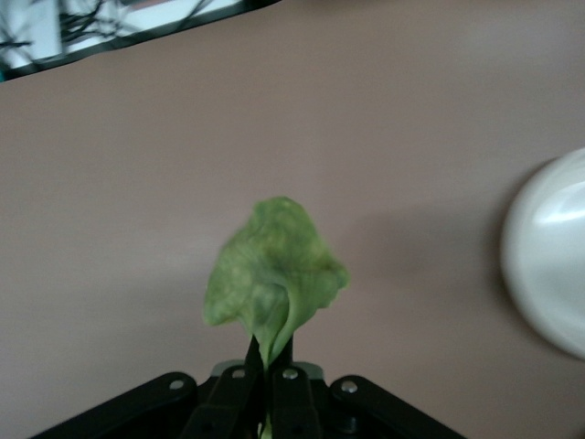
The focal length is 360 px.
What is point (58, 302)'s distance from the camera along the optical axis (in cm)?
42.4

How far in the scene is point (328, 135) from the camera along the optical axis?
37.5 cm

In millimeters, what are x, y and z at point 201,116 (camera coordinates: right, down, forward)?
(-106, -121, 400)

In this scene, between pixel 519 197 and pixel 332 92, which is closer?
pixel 519 197

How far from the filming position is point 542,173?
0.326m

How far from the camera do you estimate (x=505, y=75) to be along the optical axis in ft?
1.138

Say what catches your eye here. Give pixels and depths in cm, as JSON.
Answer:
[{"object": "beige plate", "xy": [548, 265], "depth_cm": 32.7}, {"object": "crinkled green lettuce", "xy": [274, 275], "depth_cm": 17.5}]

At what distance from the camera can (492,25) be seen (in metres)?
0.350

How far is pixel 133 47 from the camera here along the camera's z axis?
1.371 ft

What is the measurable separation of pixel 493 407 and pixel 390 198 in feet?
0.740

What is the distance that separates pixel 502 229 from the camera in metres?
0.343

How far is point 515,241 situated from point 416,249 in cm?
8.9

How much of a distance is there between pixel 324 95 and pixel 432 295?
9.25 inches

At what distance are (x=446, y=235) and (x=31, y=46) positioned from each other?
0.541m

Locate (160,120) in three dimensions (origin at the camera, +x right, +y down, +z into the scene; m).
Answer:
(-0.156, -0.120, 0.409)

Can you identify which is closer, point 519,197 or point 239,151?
point 519,197

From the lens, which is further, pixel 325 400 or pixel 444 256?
pixel 444 256

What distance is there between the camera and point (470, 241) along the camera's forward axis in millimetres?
348
